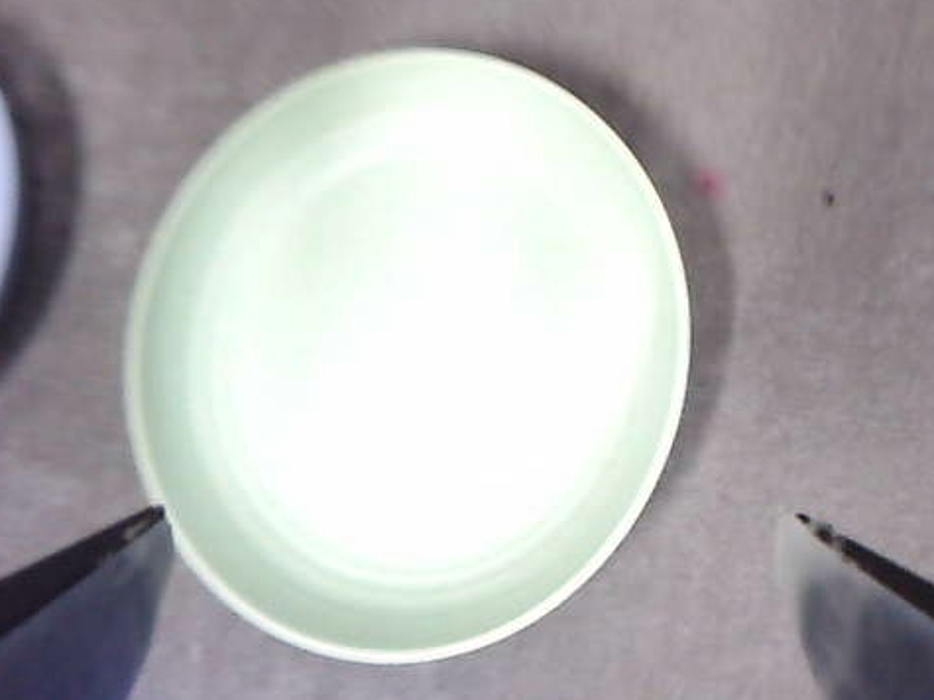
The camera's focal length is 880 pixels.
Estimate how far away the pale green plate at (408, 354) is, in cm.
28.6
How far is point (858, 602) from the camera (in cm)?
11.2
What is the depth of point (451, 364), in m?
0.309
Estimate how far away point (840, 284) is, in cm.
27.2
